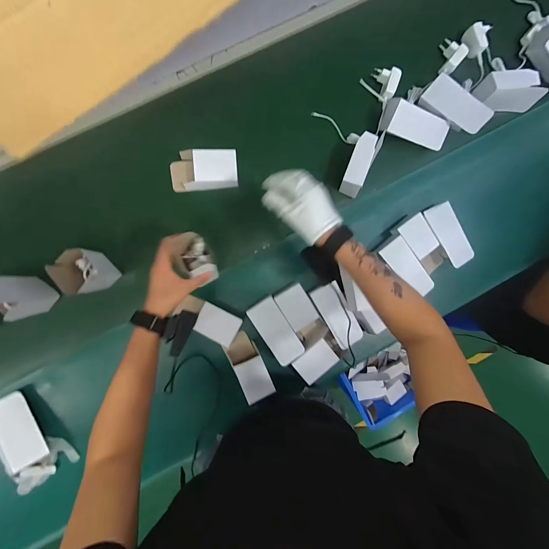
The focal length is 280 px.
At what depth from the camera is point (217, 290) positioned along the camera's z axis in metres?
0.602

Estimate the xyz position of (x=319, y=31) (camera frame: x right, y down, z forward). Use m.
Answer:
(0.102, -0.553, 0.626)

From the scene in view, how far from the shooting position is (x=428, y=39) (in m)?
0.796

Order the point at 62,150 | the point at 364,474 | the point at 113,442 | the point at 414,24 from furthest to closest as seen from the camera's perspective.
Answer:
the point at 414,24, the point at 62,150, the point at 364,474, the point at 113,442

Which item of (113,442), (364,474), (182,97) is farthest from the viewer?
(182,97)

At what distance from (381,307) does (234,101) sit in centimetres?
63.3

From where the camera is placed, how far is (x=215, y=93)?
27.11 inches

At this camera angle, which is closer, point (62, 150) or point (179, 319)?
point (179, 319)

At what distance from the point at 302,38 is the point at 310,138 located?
20.8 cm

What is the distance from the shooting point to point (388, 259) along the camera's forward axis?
607 millimetres

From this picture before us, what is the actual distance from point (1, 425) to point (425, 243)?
3.170 feet

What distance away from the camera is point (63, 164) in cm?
58.6

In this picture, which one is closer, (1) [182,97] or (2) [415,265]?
(2) [415,265]

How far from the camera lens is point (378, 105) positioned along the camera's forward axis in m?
0.646

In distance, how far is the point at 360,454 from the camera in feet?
1.583

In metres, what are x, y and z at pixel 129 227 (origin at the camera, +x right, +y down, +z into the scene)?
(-0.370, -0.120, 0.701)

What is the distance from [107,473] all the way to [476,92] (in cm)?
100.3

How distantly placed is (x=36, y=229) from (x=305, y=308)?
0.603 m

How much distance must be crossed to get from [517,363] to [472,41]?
1239 mm

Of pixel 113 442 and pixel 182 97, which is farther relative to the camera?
pixel 182 97

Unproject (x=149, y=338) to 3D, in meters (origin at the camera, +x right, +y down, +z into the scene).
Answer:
(-0.188, 0.096, 0.414)

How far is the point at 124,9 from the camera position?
0.173 metres

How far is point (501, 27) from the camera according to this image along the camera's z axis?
686 millimetres
